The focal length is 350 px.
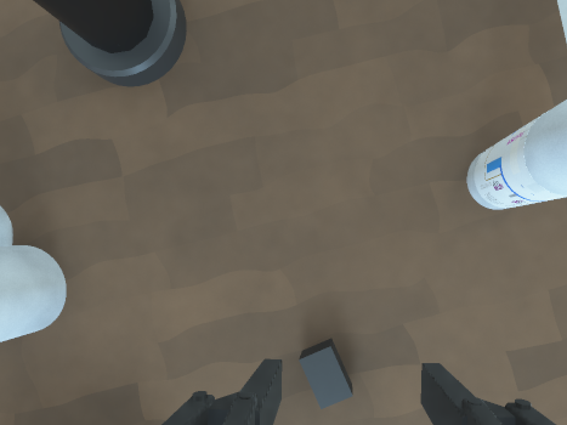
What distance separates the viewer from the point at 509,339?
0.243m

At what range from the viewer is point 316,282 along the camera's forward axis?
27.3cm

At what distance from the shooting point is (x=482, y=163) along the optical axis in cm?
23.2

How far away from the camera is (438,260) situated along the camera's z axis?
258mm

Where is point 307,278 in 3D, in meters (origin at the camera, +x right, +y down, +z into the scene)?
(0.022, 0.054, 0.274)

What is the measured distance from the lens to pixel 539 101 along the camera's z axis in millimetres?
255

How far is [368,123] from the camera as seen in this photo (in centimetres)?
27.7

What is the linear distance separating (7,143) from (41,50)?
0.080 meters

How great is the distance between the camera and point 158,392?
0.288m

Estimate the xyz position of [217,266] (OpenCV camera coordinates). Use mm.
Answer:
(-49, 45, 288)

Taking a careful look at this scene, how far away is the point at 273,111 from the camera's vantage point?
290mm
